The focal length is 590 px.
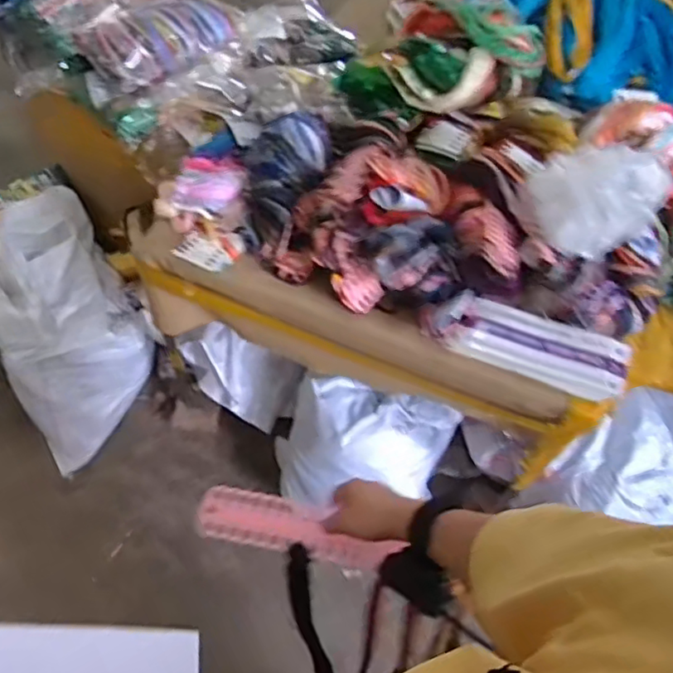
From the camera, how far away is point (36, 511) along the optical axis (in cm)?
139.7

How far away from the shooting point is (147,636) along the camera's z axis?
439mm

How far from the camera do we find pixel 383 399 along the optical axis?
4.262 feet

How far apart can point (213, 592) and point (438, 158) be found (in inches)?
42.75

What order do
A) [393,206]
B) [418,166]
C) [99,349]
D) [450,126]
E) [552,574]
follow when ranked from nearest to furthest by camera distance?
[552,574]
[393,206]
[418,166]
[450,126]
[99,349]

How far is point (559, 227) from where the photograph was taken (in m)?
0.789

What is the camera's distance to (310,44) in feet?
4.512

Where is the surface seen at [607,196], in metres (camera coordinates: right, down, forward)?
(0.340, -0.176, 0.759)

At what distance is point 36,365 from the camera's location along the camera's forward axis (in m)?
1.328

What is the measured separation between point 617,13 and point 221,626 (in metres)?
1.583

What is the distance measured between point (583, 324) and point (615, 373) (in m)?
0.086

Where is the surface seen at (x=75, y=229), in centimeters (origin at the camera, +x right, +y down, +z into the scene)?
(-62.3, -25.4, 139.1)

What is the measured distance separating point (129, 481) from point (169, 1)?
1114 mm

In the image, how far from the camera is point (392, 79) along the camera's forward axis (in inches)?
45.27

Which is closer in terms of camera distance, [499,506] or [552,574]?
[552,574]

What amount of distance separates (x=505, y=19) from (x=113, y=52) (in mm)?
750

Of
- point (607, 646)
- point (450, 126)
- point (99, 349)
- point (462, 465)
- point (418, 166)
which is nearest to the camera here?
point (607, 646)

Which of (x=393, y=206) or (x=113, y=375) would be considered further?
(x=113, y=375)

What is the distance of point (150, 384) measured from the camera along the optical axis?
5.418ft

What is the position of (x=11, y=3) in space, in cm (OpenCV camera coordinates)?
(-72.8, -74.5, 129.8)

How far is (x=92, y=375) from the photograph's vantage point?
137.9 cm

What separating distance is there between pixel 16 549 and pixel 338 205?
3.490 feet

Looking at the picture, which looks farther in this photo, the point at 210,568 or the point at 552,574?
the point at 210,568
